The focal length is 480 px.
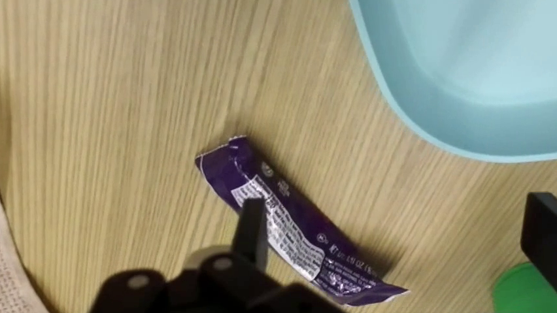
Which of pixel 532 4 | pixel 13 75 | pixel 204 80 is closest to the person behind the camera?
pixel 532 4

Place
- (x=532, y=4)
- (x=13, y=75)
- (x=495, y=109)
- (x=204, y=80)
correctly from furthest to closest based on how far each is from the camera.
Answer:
(x=13, y=75) > (x=204, y=80) > (x=495, y=109) > (x=532, y=4)

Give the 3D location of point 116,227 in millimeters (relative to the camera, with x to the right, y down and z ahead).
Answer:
(-112, 49, 339)

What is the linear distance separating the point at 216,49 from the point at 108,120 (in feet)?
0.283

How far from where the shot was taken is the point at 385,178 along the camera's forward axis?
0.273 m

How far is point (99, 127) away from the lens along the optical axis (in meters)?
0.297

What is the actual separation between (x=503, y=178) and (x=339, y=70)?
0.356 ft

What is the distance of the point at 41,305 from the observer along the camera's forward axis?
392mm

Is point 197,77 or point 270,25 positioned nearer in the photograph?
point 270,25

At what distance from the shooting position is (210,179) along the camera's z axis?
276 millimetres

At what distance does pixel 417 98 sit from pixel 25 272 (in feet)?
1.082

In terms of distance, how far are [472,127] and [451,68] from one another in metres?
0.031

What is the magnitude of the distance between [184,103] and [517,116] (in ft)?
0.579

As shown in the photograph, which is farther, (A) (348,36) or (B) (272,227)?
(B) (272,227)

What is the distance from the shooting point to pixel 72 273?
1.232 ft

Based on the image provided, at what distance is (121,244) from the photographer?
0.347 meters

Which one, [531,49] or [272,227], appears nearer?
[531,49]

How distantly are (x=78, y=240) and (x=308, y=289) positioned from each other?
29.9 cm

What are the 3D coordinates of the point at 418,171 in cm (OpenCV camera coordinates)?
(7.9, 0.8, 26.6)

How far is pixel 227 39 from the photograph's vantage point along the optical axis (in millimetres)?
250

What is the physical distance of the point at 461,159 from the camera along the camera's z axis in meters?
0.257

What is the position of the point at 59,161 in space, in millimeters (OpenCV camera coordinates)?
(-141, 4, 318)

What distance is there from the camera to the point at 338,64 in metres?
0.244
